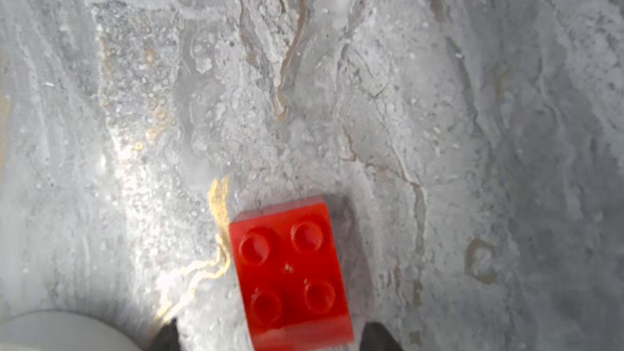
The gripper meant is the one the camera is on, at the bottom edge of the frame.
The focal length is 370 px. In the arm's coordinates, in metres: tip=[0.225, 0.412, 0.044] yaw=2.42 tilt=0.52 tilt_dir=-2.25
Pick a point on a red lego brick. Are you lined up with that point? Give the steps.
Red lego brick: pixel (285, 252)
Where the gripper would land: (278, 319)
Gap right in the image ≈ 0.002 m
Gap up in the image ≈ 0.019 m
Image right, in the arm's axes = (cos(yaw), sin(yaw)) = (cos(2.42), sin(2.42)) = (-0.751, 0.661)
Image up, in the arm's axes = (-sin(yaw), cos(yaw)) = (-0.661, -0.751)
Move = gap right × image right + gap up × image up = 0.002 × (-0.751, 0.661) + 0.019 × (-0.661, -0.751) = (-0.014, -0.013) m
New position = tip + move = (0.225, 0.412) + (-0.014, -0.013) = (0.211, 0.399) m
Length of the move = √((-0.014)² + (-0.013)²) = 0.019 m
Lined up (within 0.02 m)? 0.019 < 0.02, so yes
